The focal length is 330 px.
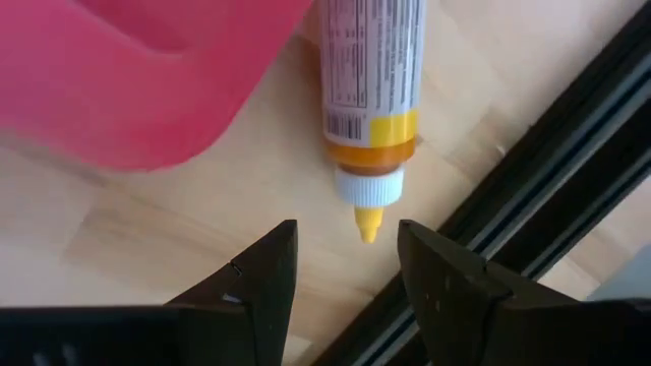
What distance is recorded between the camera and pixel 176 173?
0.431 feet

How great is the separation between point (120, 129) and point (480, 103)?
15.2 centimetres

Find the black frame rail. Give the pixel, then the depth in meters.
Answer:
[529,183], 0.165 meters

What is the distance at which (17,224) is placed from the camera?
12.3 cm

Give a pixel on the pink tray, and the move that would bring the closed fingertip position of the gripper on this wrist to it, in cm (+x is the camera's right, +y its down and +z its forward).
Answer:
(153, 70), offset (-6.8, -5.6, 0.2)

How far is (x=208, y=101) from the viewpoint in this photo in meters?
0.122

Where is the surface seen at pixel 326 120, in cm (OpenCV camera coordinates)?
(0.1, -2.4, 12.9)

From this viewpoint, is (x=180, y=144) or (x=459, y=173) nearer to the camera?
(x=180, y=144)

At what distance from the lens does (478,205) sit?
0.178 meters

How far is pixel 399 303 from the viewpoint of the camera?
189 mm

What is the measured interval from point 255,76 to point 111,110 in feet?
0.165

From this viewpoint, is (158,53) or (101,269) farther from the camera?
(101,269)

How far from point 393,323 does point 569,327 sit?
15.5cm

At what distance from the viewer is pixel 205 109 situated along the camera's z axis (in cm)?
12.2

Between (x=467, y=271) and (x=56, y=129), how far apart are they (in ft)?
0.434

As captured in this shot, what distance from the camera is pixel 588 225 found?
19.0 centimetres

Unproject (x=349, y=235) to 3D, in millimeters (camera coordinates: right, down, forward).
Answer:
(13, 28, 170)

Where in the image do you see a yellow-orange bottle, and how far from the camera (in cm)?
[368,92], 11.5 cm

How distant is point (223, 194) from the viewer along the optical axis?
141mm

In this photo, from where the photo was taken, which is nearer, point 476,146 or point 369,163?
point 369,163
